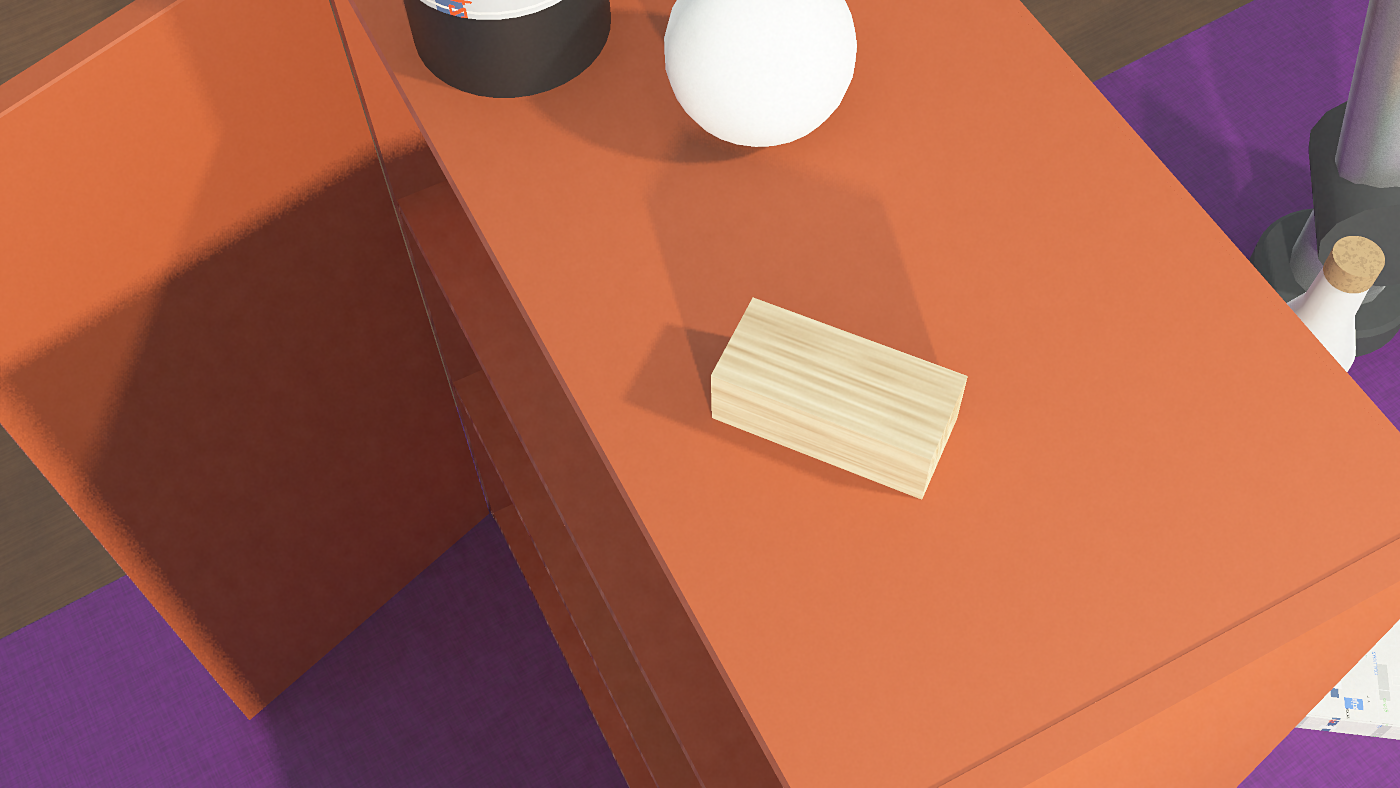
- What distance is the block at (836, 397) from the camera at? Use m.
= 0.460
- Estimate the camera's range to point (1334, 124). Use m.
= 1.045
- Find the distance between point (375, 698) and the camera. Use m.
= 1.003
- From where this photo was taken, how far away is point (30, 474)? Use m.
= 1.879
- camera to point (458, 456) longer than camera to point (459, 211)?
= Yes
- Which is closer to the camera if you compare point (97, 17) and point (1264, 247)?
= point (1264, 247)
